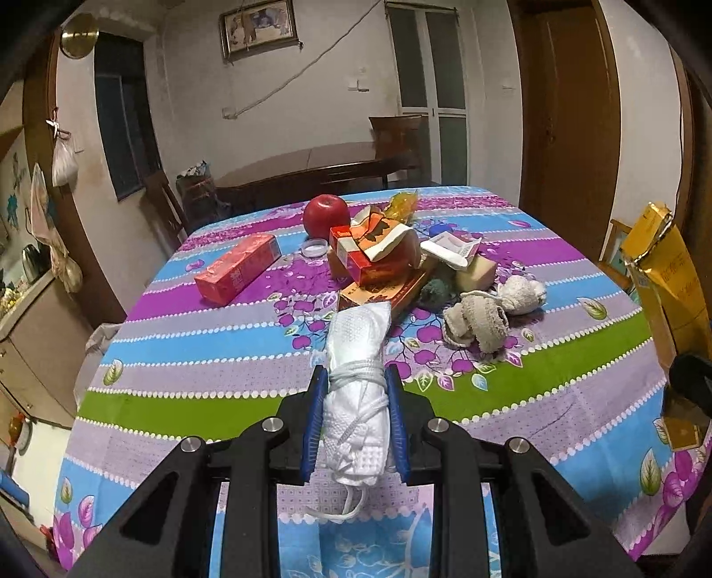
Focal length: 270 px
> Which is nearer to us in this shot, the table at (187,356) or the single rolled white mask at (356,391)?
single rolled white mask
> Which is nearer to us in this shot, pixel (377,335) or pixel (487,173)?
pixel (377,335)
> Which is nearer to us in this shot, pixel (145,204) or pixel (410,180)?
pixel (145,204)
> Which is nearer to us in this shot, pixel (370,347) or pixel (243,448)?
pixel (243,448)
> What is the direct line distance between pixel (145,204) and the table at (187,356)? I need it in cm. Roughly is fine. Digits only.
178
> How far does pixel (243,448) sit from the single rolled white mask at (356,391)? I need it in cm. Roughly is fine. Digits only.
6
